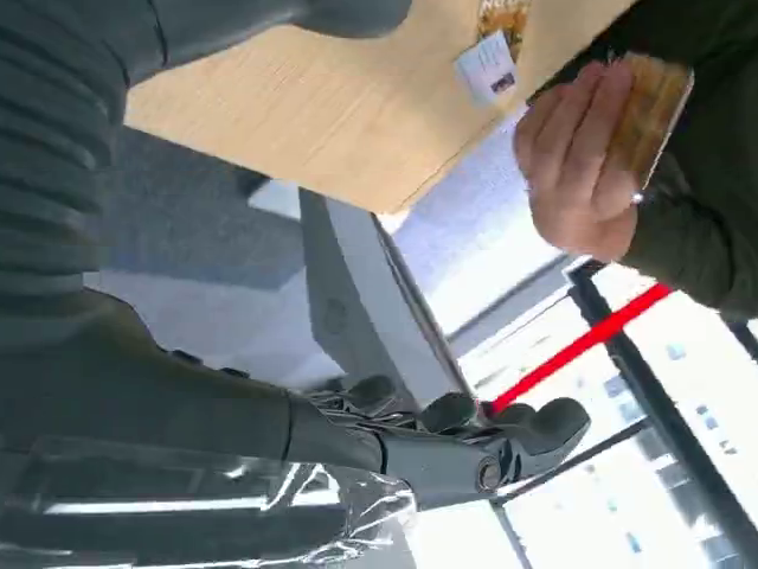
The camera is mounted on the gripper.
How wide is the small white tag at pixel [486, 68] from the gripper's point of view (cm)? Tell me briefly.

Around 5.0 cm, I'd say.

